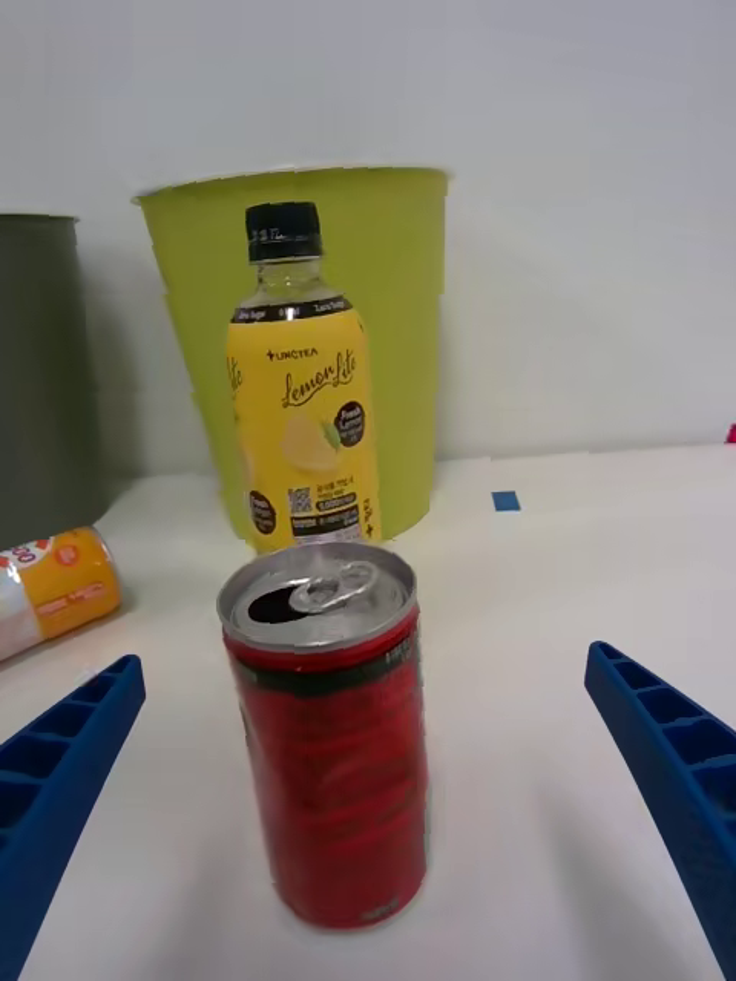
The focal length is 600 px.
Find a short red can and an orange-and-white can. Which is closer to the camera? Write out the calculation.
Short red can: pixel (327, 736), depth ≈ 14.4 cm
Orange-and-white can: pixel (48, 590), depth ≈ 31.0 cm
Comparison: 14.4 < 31.0
Closer: short red can
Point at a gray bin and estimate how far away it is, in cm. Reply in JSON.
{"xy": [39, 385], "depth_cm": 41.7}
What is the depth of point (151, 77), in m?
0.451
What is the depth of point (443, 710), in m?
0.260
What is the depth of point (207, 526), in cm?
46.2
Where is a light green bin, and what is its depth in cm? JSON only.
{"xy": [385, 324], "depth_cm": 35.8}
